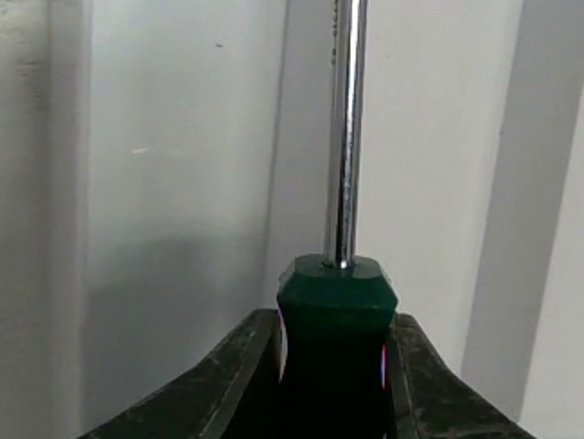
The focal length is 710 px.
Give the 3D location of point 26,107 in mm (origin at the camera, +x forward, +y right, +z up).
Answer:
(171, -62, 26)

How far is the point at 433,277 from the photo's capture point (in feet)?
0.76

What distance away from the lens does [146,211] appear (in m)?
0.19

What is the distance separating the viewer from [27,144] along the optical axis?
0.569 ft

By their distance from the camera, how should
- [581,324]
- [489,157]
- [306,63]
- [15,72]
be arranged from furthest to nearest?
[581,324] > [489,157] > [306,63] > [15,72]

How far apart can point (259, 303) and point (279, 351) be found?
0.07 m

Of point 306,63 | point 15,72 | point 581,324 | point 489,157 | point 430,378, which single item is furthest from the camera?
point 581,324

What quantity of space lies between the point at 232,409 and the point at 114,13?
0.371 ft

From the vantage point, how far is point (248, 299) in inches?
8.03

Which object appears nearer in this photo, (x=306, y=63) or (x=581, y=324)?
(x=306, y=63)

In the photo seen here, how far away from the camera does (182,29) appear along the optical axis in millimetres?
179

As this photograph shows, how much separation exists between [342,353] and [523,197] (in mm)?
139

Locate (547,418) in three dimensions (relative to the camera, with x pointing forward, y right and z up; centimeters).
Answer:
(27.4, 10.3, -8.1)

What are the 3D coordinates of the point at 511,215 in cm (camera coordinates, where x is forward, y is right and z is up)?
(23.8, 7.6, 0.2)

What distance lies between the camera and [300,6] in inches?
7.46

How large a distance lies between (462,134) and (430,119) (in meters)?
0.01

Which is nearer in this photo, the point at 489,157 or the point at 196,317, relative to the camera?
the point at 196,317

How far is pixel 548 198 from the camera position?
243 millimetres

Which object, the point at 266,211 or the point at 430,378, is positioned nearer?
the point at 430,378

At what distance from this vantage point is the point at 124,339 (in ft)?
0.63

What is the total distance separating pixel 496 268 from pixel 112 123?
0.452 feet

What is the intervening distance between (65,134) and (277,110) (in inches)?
2.16

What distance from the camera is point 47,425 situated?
0.629 ft
